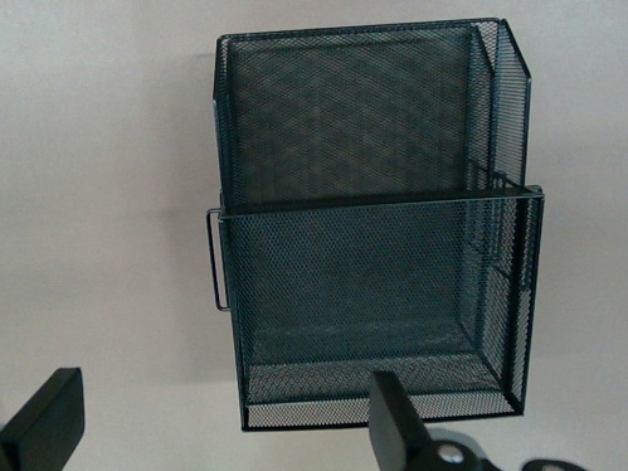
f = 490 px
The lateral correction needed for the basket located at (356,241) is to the right.
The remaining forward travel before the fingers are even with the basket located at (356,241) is 36.5 cm.
